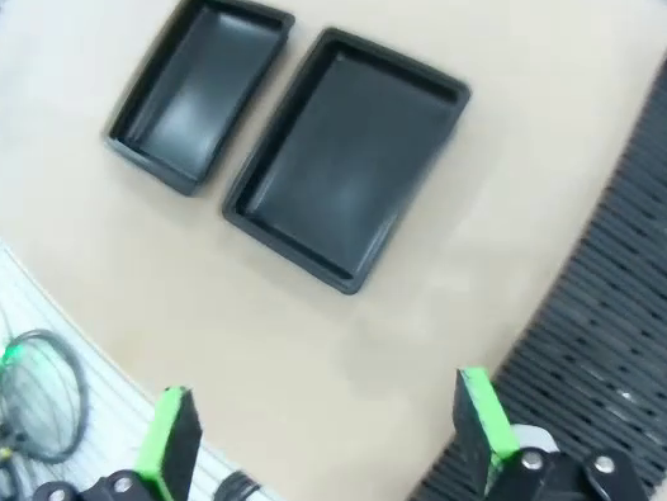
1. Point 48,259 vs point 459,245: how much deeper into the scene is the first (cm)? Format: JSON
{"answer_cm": 12.5}
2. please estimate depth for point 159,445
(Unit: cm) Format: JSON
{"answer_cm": 10.7}
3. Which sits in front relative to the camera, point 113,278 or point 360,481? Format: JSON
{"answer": "point 360,481"}
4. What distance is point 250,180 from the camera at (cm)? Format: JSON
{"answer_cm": 38.2}
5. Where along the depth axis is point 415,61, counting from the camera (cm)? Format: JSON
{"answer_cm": 34.0}
